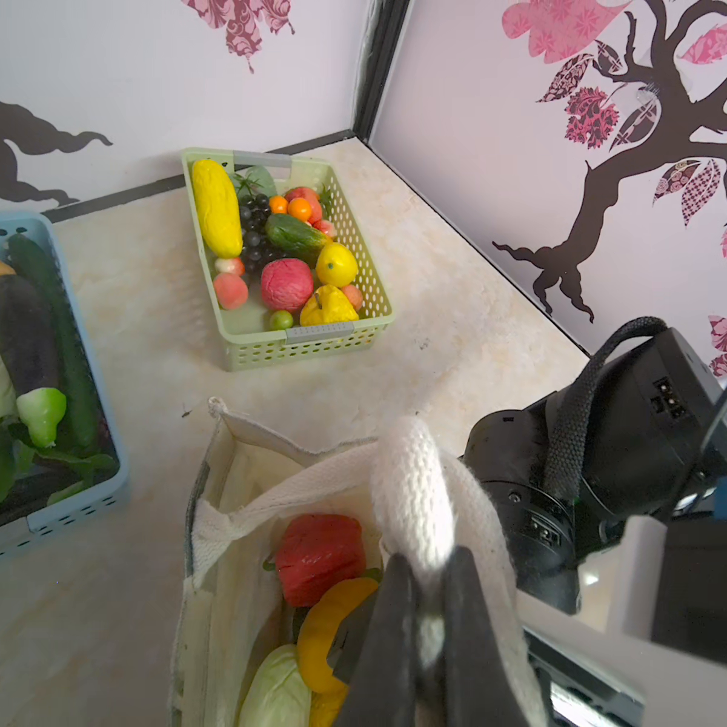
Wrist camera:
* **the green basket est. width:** 22 cm
